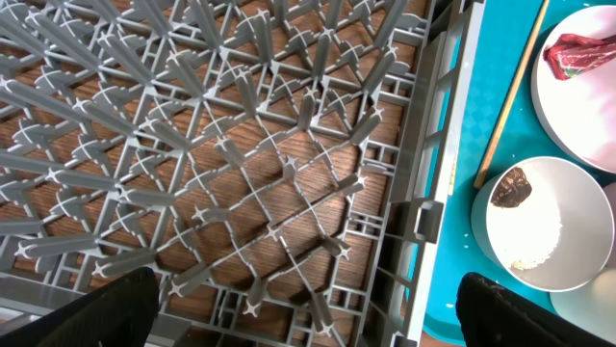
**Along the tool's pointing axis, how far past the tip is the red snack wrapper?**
Approximately 285 mm.

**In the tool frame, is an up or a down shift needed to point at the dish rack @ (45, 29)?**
Up.

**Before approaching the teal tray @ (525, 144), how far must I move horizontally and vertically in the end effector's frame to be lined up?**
233 mm right, 45 mm down.

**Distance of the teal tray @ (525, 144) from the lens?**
Approximately 334 mm.

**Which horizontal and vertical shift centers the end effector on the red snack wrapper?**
289 mm right, 43 mm up.

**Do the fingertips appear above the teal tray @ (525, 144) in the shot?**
No.

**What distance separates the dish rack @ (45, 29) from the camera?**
Approximately 231 mm.

